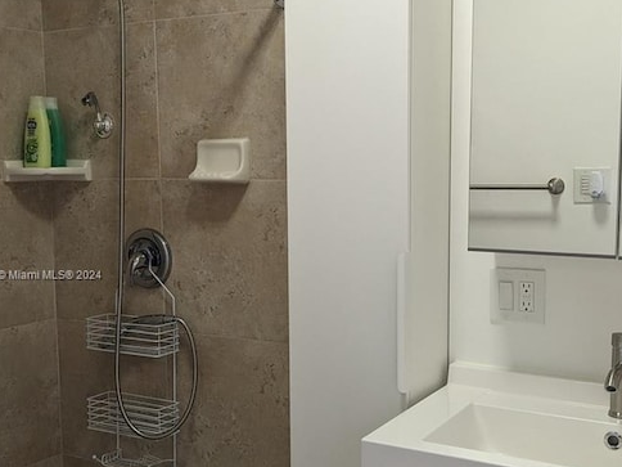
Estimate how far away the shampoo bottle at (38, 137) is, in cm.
255.9
